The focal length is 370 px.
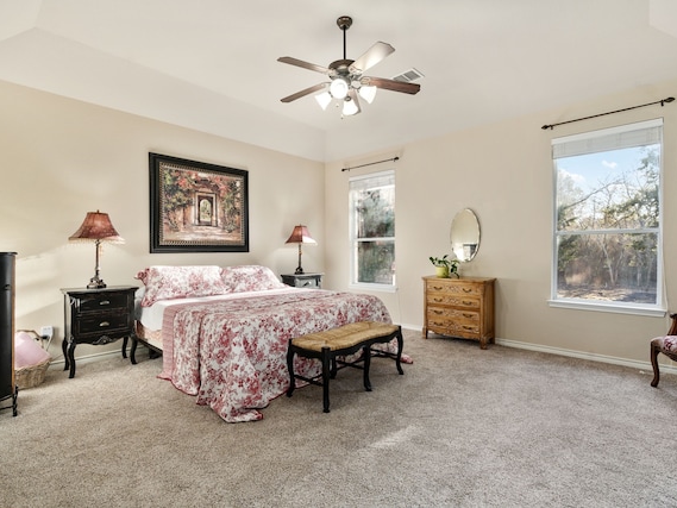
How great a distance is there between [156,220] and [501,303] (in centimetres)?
423

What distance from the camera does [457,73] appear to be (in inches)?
161

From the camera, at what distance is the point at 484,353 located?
4.13 m

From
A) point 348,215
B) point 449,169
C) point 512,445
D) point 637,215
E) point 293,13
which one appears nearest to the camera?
point 512,445

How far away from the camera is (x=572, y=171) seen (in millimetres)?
4089

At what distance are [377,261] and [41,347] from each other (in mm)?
4266

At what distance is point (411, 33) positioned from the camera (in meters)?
3.34

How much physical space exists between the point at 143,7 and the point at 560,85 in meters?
4.07

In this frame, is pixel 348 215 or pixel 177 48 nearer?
pixel 177 48

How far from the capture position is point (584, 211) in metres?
4.03

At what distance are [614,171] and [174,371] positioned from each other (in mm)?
4688

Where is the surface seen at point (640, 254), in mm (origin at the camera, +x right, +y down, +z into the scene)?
(2982, -1, 3707)

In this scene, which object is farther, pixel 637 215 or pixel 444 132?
pixel 444 132

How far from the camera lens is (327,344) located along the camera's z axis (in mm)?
2704

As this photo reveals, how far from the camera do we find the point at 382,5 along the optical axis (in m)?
2.95

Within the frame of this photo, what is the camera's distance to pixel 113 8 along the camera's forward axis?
299 centimetres

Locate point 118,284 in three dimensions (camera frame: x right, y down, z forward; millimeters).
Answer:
(-2394, 335, 3948)

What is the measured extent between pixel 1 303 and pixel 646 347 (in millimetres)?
5408

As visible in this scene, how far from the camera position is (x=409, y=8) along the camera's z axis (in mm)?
2997

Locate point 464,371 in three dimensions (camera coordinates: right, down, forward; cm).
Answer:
(119, 111, 351)

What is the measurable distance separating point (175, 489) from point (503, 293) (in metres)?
3.99

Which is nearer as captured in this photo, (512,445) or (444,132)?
(512,445)

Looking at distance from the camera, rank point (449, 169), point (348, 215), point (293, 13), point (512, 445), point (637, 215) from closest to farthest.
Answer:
point (512, 445)
point (293, 13)
point (637, 215)
point (449, 169)
point (348, 215)
